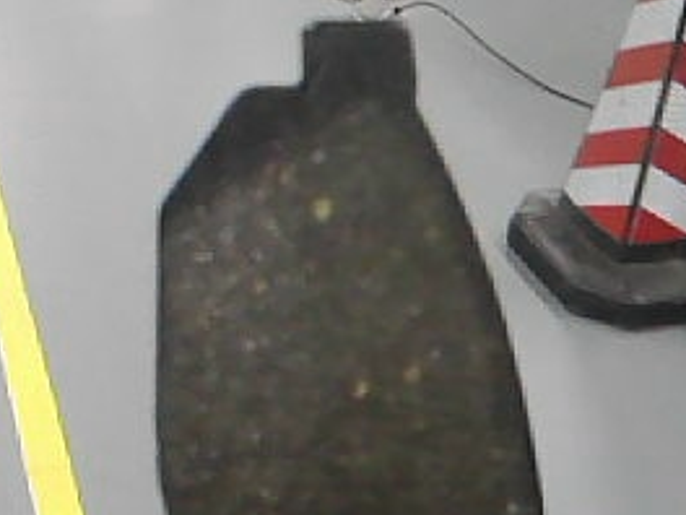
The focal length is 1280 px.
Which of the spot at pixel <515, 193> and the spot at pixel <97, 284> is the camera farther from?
spot at pixel <515, 193>
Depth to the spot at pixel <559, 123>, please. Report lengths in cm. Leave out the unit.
266
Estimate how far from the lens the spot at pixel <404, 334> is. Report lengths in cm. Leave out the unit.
13
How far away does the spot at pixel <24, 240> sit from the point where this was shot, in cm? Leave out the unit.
207
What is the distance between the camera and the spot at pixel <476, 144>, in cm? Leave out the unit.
254
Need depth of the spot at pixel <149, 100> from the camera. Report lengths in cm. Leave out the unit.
257
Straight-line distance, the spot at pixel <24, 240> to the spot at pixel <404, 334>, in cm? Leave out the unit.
201
